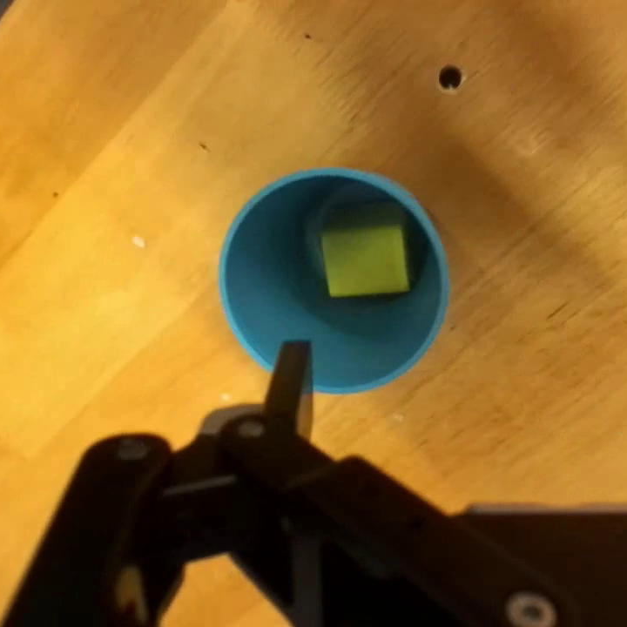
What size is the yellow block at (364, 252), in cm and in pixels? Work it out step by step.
Actual span ~ 3.8 cm
Edges: (361, 207), (368, 296)
Apparent span = sqrt((368 - 361)**2 + (296 - 207)**2) = 89 px
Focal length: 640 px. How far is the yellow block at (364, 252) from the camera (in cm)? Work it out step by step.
Depth = focal length * actual span / apparent span = 640 * 3.8 / 89 = 27.3 cm
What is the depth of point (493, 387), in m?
0.297
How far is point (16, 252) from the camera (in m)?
0.315
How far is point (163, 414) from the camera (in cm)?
33.7
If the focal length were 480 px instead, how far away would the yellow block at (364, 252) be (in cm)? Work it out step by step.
Depth = focal length * actual span / apparent span = 480 * 3.8 / 89 = 20.5 cm
